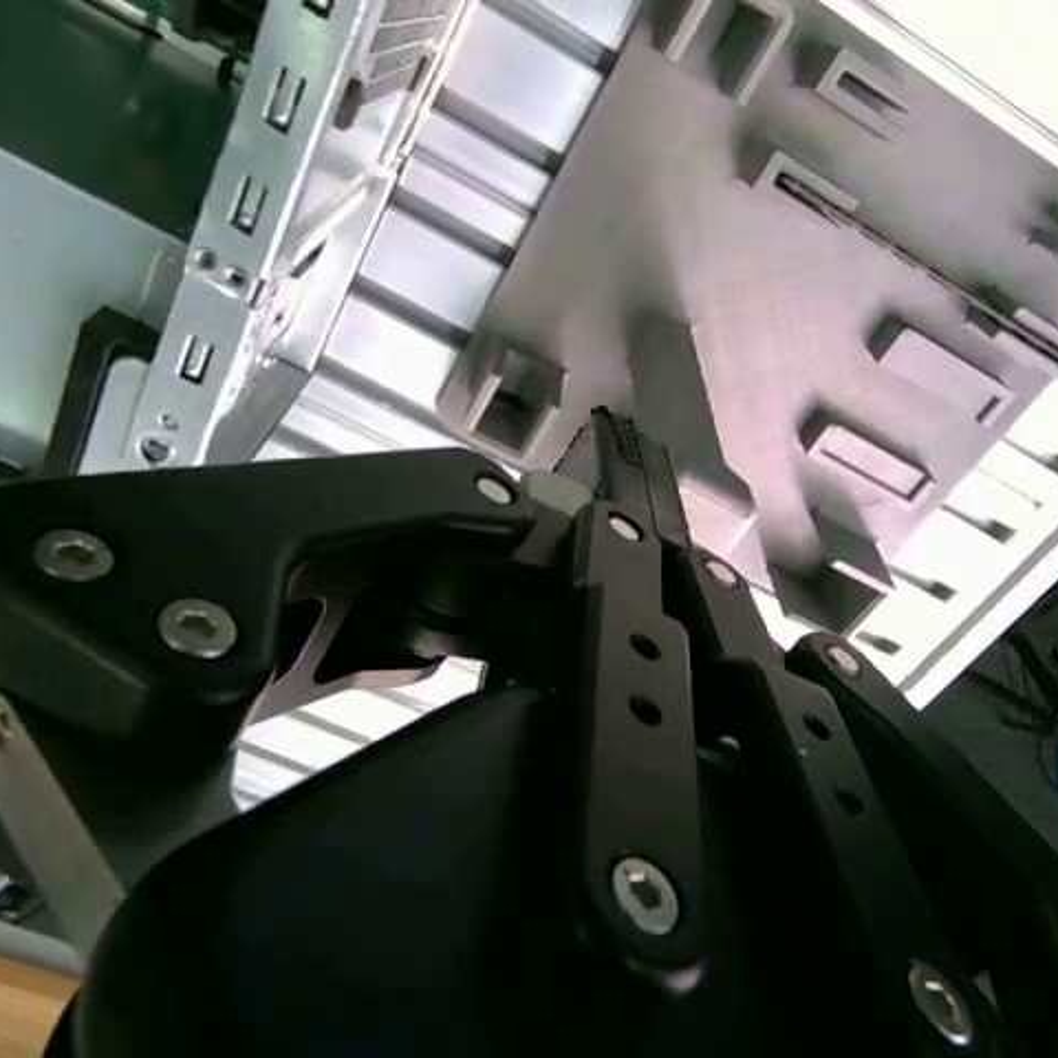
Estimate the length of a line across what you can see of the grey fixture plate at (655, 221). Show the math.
True size ≈ 21.3 cm
Edge pixels: (568, 159), (986, 447)
Apparent size = sqrt((986 - 568)^2 + (447 - 159)^2) = 508 px
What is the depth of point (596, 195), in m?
0.33
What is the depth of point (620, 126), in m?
0.31
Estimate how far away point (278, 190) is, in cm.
17.1
